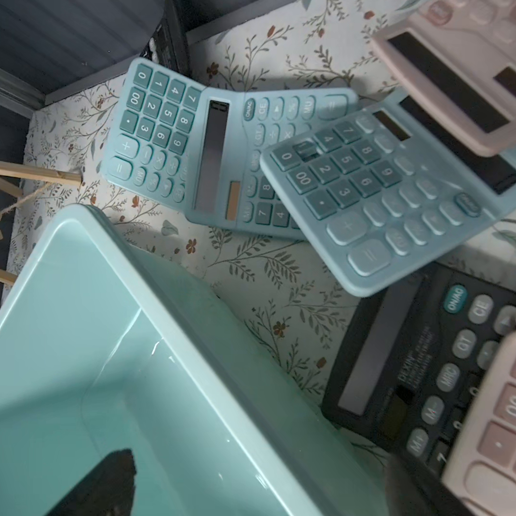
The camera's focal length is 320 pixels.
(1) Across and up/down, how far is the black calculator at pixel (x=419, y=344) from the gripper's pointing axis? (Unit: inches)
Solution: Right by 4.0 inches and down by 1.6 inches
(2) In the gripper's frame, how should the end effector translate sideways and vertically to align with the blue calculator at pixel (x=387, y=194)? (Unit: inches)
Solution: Right by 3.0 inches and up by 1.7 inches
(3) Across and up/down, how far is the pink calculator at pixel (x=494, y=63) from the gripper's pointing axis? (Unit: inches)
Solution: Right by 5.7 inches and up by 4.4 inches
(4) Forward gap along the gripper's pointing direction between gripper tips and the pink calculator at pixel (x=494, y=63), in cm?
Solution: 18.2 centimeters
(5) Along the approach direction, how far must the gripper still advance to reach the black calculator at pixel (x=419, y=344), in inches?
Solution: 4.5 inches
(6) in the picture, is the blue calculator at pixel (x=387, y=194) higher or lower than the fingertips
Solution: Higher
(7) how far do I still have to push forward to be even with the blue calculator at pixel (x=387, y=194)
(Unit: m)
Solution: 0.145 meters
